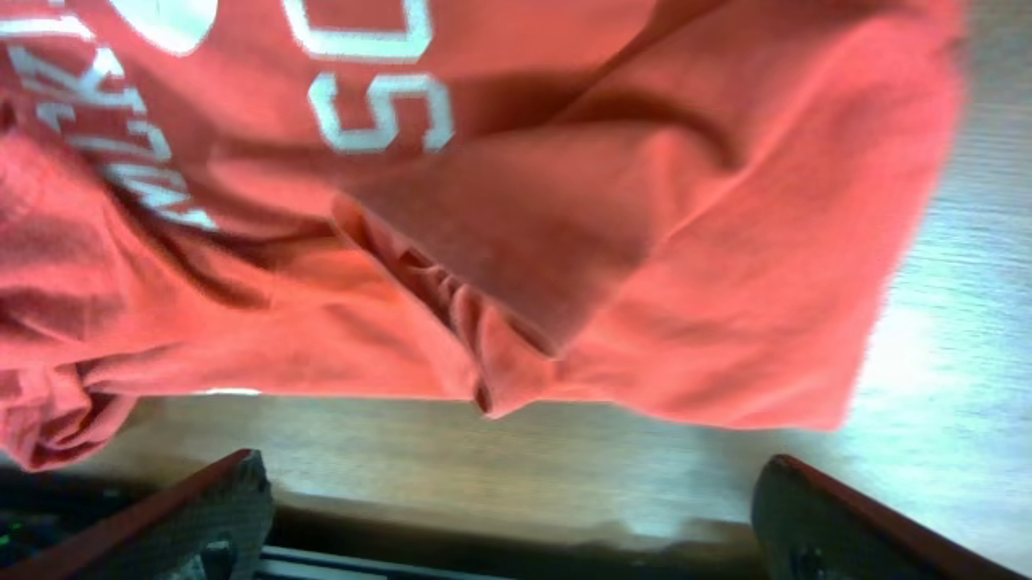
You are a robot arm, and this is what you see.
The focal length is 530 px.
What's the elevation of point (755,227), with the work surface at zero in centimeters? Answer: 1.9
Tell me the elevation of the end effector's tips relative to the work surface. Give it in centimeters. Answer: 13.4
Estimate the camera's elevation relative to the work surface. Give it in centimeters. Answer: 20.1
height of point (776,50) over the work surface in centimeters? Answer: 1.9
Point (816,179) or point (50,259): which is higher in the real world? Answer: point (50,259)
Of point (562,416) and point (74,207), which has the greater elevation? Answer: point (74,207)
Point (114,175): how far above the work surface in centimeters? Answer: 2.8
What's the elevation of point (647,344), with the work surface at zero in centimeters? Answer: 2.0
